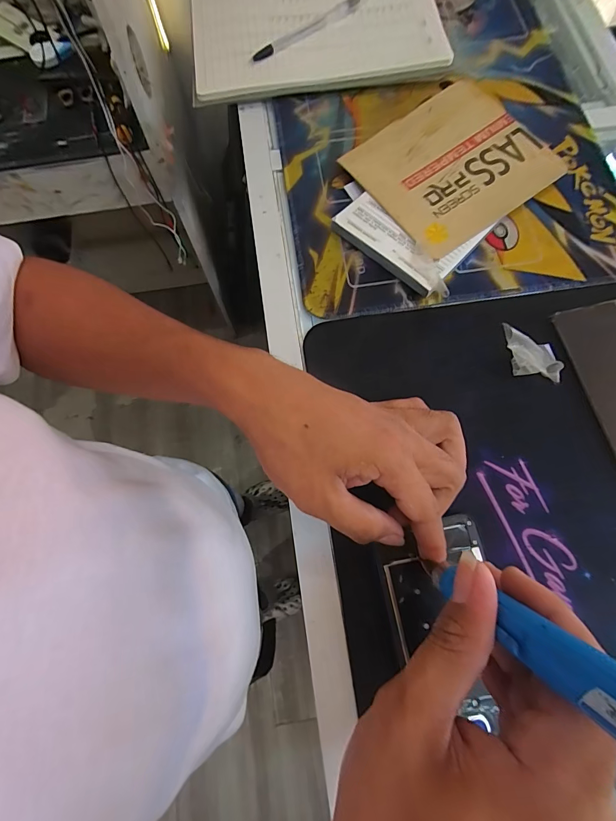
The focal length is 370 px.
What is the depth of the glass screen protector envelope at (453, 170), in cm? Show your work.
Opposite edges: (339, 159), (567, 167)
True size ≈ 20.9 cm
Size in pixels = sqrt((567 - 339)^2 + (167 - 159)^2) = 228 px
Distance from the camera = focal length * true size / size in pixels = 370 * 20.9 / 228 = 33.9 cm
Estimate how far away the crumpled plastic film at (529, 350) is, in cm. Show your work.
Opposite edges: (505, 337), (564, 367)
True size ≈ 5.0 cm
Size in pixels = sqrt((564 - 505)^2 + (367 - 337)^2) = 66 px
Distance from the camera = focal length * true size / size in pixels = 370 * 5.0 / 66 = 28.0 cm
